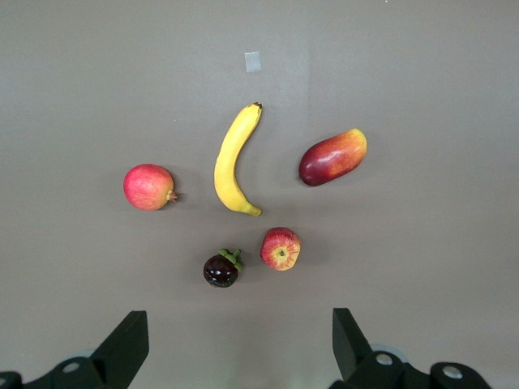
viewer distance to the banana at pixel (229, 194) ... 523 millimetres
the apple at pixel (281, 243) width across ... 60 millimetres
